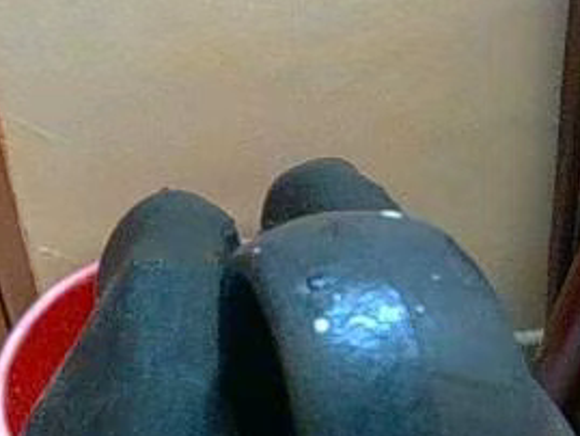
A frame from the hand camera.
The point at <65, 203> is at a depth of 70 cm.
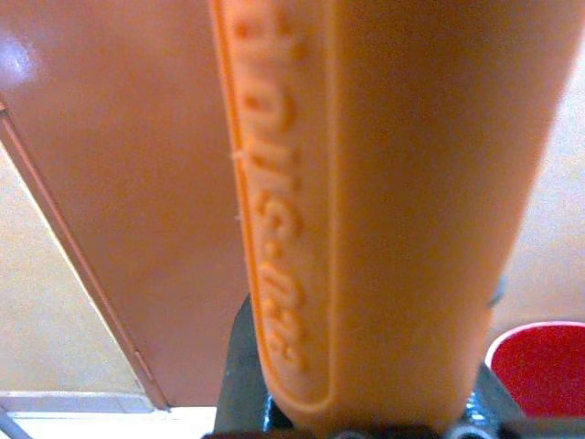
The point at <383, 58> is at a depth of 4 cm.
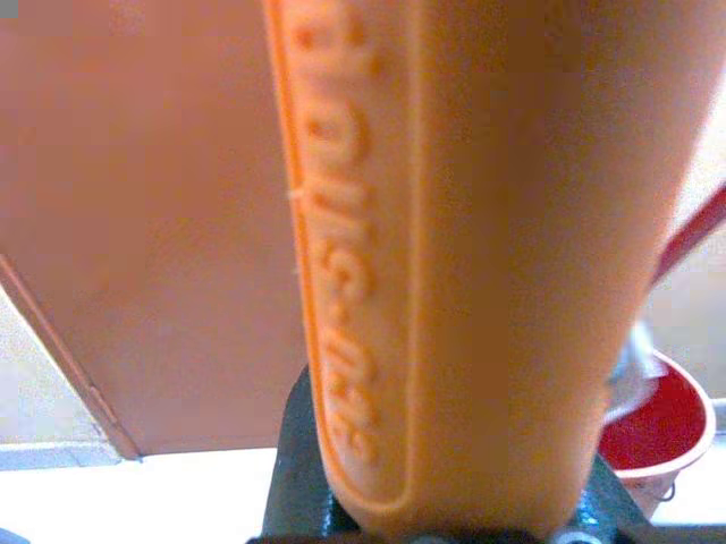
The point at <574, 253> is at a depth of 5 cm.
